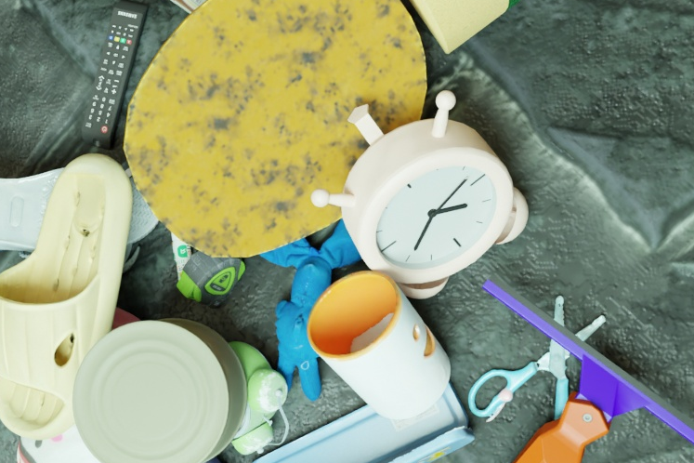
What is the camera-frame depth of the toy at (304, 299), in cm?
75.4
